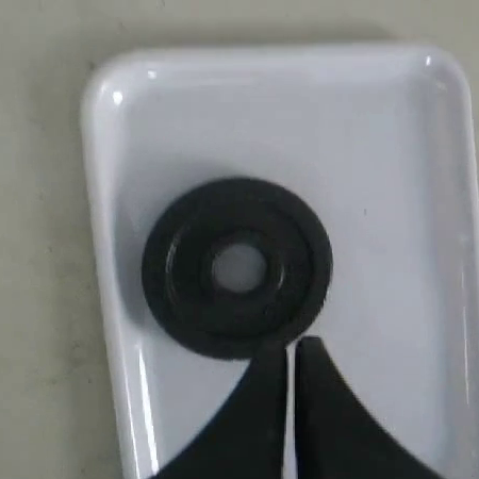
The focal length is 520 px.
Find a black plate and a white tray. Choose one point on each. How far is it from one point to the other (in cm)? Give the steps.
Black plate: at (235, 267), depth ~ 25.6 cm
White tray: at (408, 213), depth ~ 27.9 cm
Difference across the image ~ 9.3 cm
Depth difference = 27.9 - 25.6 = 2.3 cm
Straight-line distance = sqrt(difference across the image**2 + depth difference**2) = sqrt(9.3**2 + 2.3**2) = 9.6 cm
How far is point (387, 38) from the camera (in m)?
0.275
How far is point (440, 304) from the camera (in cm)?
28.5
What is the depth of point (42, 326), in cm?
24.1
